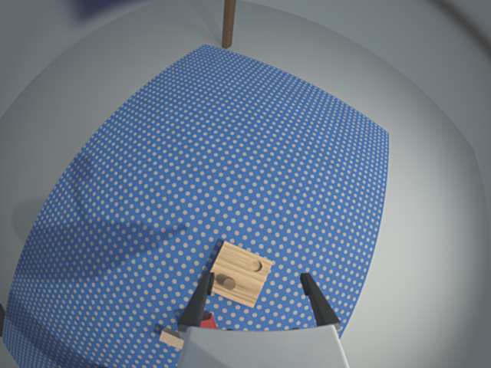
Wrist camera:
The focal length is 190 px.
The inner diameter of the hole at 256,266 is 0.02 meters.
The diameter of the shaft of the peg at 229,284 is 0.02 meters.
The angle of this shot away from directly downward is 24°.
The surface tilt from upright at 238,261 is 90°.
